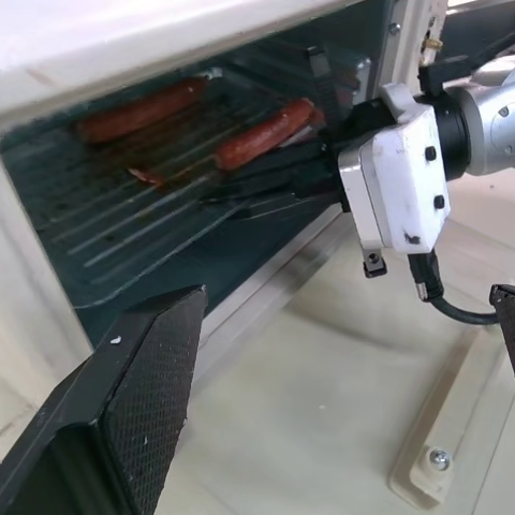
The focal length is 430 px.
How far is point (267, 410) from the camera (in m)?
0.232
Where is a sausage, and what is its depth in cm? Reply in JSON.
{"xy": [112, 123], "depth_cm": 28.0}
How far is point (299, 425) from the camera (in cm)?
22.8
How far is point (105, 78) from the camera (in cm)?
10.4
